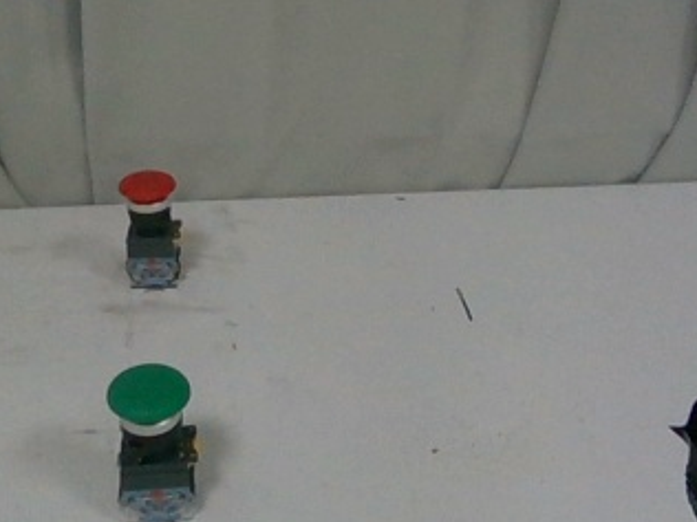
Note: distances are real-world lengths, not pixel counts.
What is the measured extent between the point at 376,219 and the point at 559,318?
0.168 m

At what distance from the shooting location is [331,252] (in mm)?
650

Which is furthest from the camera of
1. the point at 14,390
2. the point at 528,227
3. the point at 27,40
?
the point at 528,227

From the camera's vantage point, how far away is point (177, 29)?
1.989 feet

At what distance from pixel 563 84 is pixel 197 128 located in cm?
27.5

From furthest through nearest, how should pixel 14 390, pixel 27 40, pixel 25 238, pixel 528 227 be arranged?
pixel 528 227 → pixel 25 238 → pixel 27 40 → pixel 14 390

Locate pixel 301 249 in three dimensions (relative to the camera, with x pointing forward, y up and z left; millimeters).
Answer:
(648, 8, 36)

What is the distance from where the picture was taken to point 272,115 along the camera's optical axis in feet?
2.181

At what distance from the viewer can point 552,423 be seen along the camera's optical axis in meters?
0.504

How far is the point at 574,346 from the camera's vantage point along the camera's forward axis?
1.855 feet

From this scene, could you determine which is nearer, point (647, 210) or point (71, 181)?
point (71, 181)

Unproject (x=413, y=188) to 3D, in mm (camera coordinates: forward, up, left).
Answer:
(729, 59, -51)

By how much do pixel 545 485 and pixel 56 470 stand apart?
0.828ft

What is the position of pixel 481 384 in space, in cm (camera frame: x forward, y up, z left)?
(52.8, -7.2, -7.6)

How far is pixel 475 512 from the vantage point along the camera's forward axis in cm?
44.3

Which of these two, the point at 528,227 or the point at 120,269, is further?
the point at 528,227

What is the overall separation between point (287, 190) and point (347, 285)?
13.3cm

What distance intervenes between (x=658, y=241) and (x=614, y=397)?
199 millimetres

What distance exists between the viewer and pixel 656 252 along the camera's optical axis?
67.1 centimetres

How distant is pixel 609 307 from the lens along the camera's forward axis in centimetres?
60.6

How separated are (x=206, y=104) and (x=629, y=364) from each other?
0.340 m

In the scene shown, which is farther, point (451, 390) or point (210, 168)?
point (210, 168)

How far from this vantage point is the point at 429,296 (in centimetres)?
60.5
